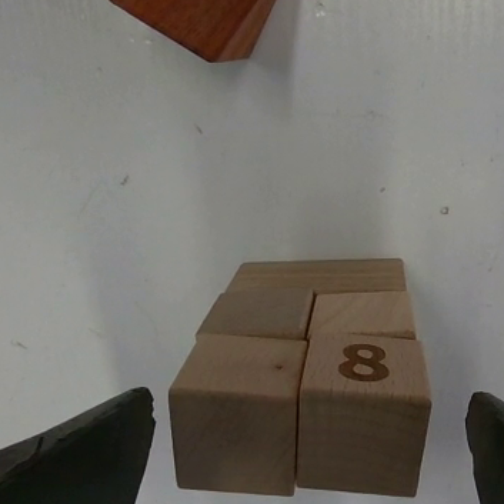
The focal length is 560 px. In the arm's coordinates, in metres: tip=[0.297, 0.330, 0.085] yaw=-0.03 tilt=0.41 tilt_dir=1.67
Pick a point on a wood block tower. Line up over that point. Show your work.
Wood block tower: at (303, 389)
Spot straight below the gripper: (308, 402)
Offset right in the picture ≈ 0.001 m
Offset up in the picture ≈ 0.014 m
Picture right, in the arm's axes = (cos(yaw), sin(yaw)) = (cos(-0.03), sin(-0.03)) = (1.000, -0.030)
Picture up, in the arm's axes = (-sin(yaw), cos(yaw)) = (0.030, 1.000)
Move = offset right × picture right + offset up × picture up = 0.001 × (1.000, -0.030) + 0.014 × (0.030, 1.000) = (0.001, 0.014) m
Target = tip + move = (0.297, 0.330) + (0.001, 0.014) = (0.298, 0.344) m
Distance to move = √(0.001² + 0.014²) = 0.014 m
Already lined up (within 0.02 m)? 0.014 < 0.02, so yes
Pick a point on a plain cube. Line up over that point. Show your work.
Plain cube: at (350, 313)
Spot straight below the gripper: (308, 402)
Offset right in the picture ≈ 0.010 m
Offset up in the picture ≈ 0.014 m
Picture right, in the arm's axes = (cos(yaw), sin(yaw)) = (cos(-0.03), sin(-0.03)) = (1.000, -0.030)
Picture up, in the arm's axes = (-sin(yaw), cos(yaw)) = (0.030, 1.000)
Move = offset right × picture right + offset up × picture up = 0.010 × (1.000, -0.030) + 0.014 × (0.030, 1.000) = (0.010, 0.014) m
Target = tip + move = (0.297, 0.330) + (0.010, 0.014) = (0.307, 0.344) m
Distance to move = √(0.010² + 0.014²) = 0.017 m
Already lined up (within 0.02 m)? 0.017 < 0.02, so yes
